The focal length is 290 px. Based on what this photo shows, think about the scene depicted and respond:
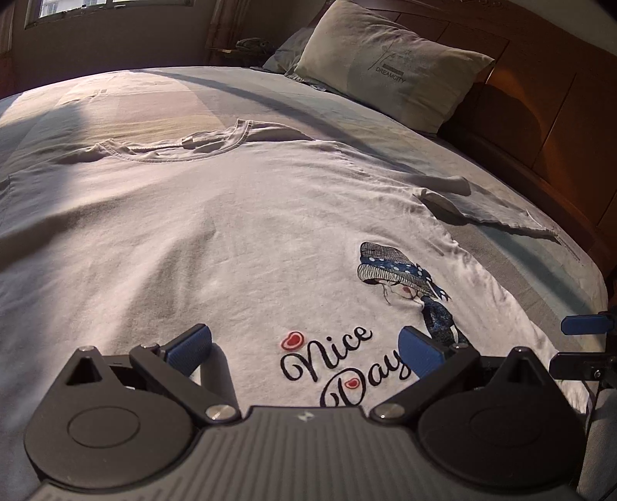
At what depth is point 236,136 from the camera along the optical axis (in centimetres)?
35.2

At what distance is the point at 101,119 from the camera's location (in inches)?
13.54

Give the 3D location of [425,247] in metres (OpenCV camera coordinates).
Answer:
(0.118, -0.012, 0.268)

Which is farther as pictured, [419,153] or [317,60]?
[317,60]

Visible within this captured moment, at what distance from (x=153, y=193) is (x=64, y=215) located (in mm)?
86

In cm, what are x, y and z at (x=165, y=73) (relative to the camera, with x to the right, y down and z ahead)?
(-53.7, -71.6, 83.1)

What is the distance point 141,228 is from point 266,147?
0.212 meters

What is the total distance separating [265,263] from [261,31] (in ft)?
8.180

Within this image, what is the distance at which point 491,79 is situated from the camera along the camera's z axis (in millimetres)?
638

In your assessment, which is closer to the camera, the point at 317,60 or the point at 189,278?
the point at 189,278

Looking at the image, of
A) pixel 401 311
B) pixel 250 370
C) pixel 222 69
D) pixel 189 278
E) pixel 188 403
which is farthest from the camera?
pixel 222 69

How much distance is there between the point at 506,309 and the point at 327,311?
0.630 ft

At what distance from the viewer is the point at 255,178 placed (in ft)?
0.946

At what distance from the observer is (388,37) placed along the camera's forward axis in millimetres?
694

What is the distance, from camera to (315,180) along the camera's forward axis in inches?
12.39

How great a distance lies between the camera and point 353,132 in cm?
52.0

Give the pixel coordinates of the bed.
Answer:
(501, 162)

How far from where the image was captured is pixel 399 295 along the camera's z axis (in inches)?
8.06

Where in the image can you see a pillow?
(390, 65)
